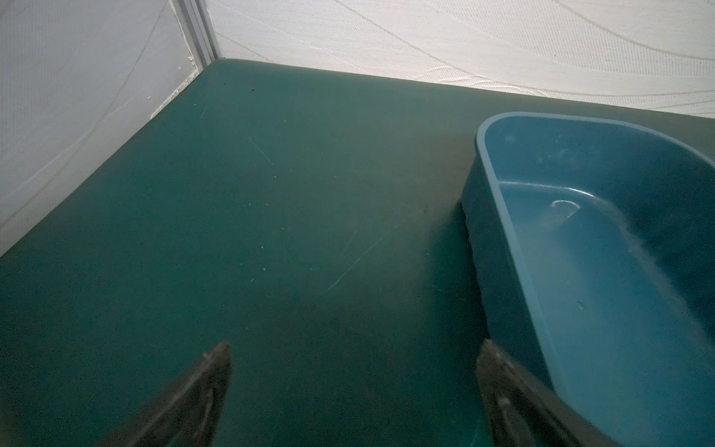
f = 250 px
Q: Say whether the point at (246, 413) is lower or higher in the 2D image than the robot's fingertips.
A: lower
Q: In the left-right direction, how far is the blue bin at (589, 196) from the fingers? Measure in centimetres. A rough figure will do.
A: 22 centimetres to the right
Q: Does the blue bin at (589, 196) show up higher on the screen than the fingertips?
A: yes
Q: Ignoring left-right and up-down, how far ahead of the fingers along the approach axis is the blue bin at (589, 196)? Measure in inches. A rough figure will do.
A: roughly 6 inches
